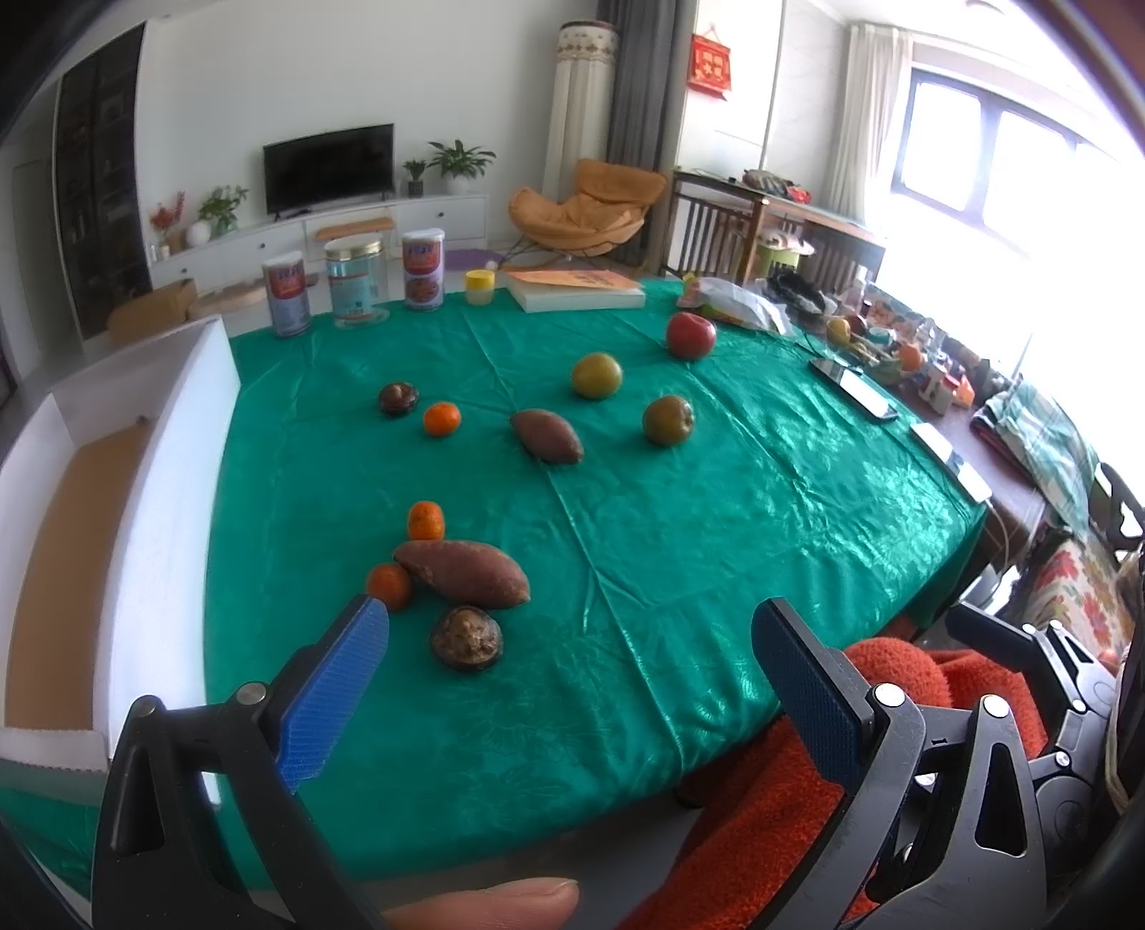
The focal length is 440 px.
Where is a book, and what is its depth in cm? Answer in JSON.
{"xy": [577, 288], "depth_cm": 67.2}
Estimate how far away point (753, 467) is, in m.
0.415
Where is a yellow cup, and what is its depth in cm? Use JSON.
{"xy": [480, 287], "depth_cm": 63.9}
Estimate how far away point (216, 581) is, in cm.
25.4
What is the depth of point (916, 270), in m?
2.171
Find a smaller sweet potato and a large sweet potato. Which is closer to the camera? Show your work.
Smaller sweet potato: pixel (546, 437), depth ≈ 37.2 cm
Large sweet potato: pixel (462, 573), depth ≈ 26.0 cm
Depths: 26.0 < 37.2
Closer: large sweet potato
